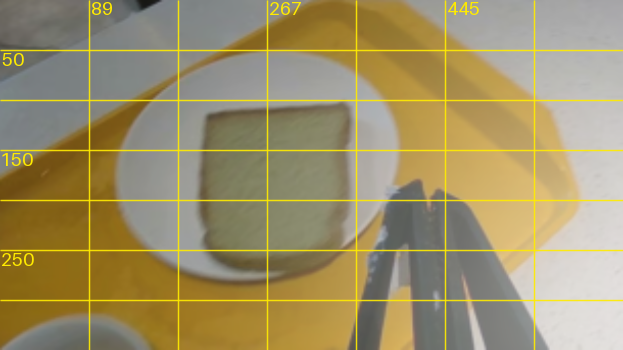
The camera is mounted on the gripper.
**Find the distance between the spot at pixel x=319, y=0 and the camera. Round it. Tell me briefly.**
Close to 50 centimeters.

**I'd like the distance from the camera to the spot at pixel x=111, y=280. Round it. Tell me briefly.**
Somewhere near 38 centimeters.

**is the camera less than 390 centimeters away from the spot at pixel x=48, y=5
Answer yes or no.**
Yes

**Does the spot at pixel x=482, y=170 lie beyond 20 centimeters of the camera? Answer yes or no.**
Yes

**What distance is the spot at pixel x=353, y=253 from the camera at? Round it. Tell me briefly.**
Approximately 37 centimeters.

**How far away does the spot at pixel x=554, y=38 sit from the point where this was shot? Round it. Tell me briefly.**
About 47 centimeters.

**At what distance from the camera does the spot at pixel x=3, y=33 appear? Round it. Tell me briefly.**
Its depth is about 184 centimeters.

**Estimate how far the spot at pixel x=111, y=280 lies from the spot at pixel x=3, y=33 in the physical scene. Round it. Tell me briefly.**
My estimate is 173 centimeters.

